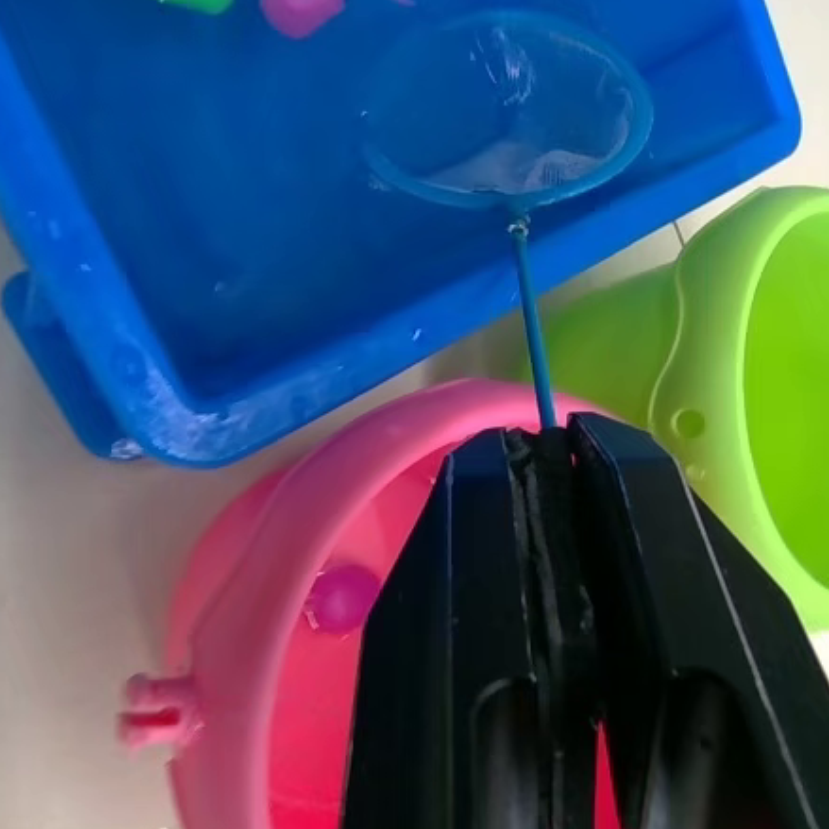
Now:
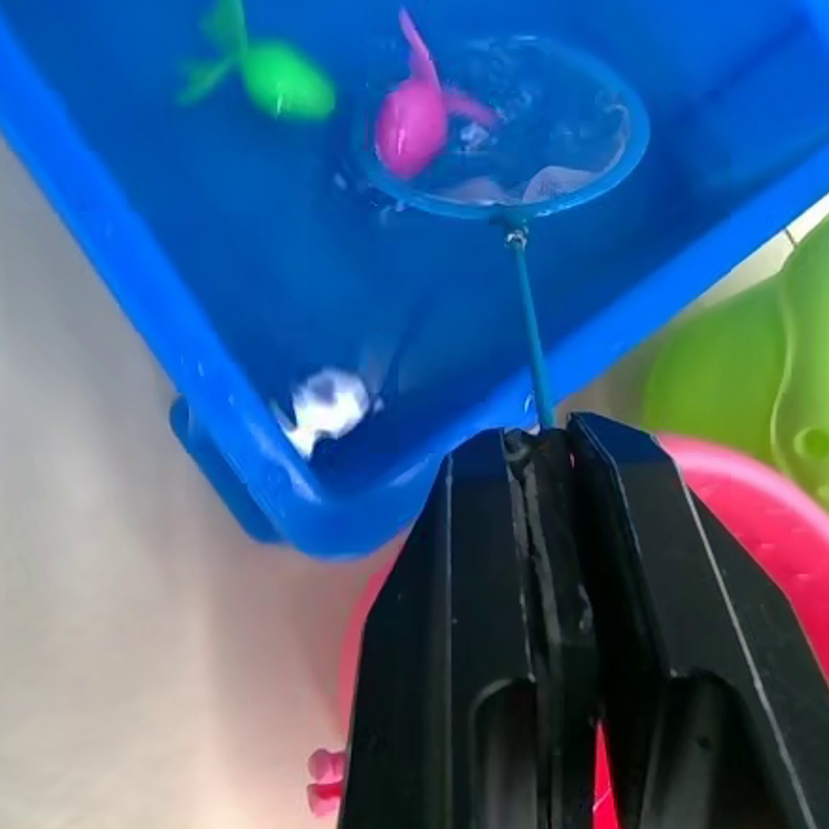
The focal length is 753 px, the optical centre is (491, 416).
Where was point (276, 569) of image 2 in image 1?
[108, 480]
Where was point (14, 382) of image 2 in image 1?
out of view
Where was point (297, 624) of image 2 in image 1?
[124, 543]
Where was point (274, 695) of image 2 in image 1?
[86, 619]
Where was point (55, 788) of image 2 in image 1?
out of view
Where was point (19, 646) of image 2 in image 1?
out of view
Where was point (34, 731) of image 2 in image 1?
out of view
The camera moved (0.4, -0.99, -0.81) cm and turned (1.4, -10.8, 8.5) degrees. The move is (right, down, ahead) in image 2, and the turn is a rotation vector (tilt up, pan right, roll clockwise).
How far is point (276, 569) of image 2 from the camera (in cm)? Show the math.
Match in image 1: (108, 480)
Lens distortion: small
Without the rotation = (108, 480) rotated by (-1.4, 10.8, -8.5) degrees = (285, 535)
Disparity in y = 535 - 569 = -34 px
Pixels from centre = 535 - 416 = 119 px
Depth = (focal length * move down - pixels from centre * move ahead) / disparity = (753 * (-0.99) - 119 * (-0.81)) / (-34) = (-745.47 - (-96.39)) / (-34) = -649.08 / (-34) = 19.1 cm
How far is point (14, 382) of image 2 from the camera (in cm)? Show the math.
Match in image 1: out of view, so can't triangulate
Estimated depth ~ 17.4 cm
